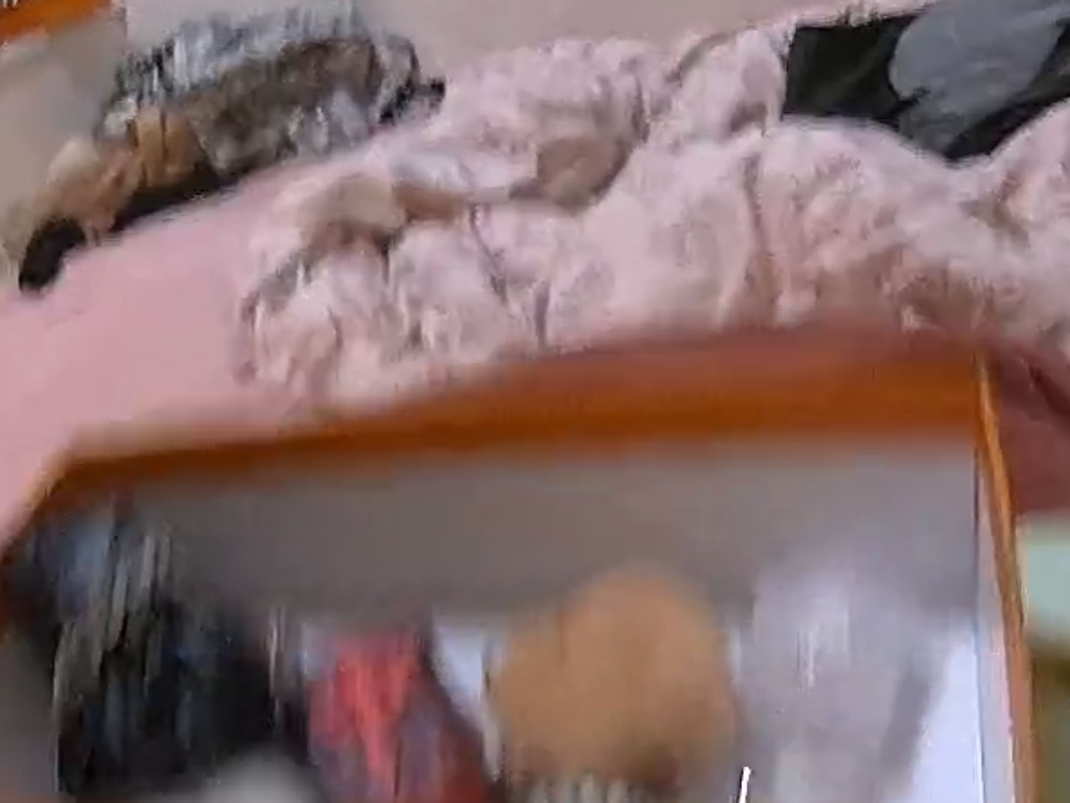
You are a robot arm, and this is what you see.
1. Toward the tan plush @ (x=618, y=684), how far does the orange box @ (x=457, y=513) need to go in each camera direction: left/right, up/down, forward/back?
Right 0.040 m, down 0.037 m, back 0.039 m.
2. Would the tan plush be narrow enough to fit between fingers spread 0.09 m apart? Yes or no?
Yes.
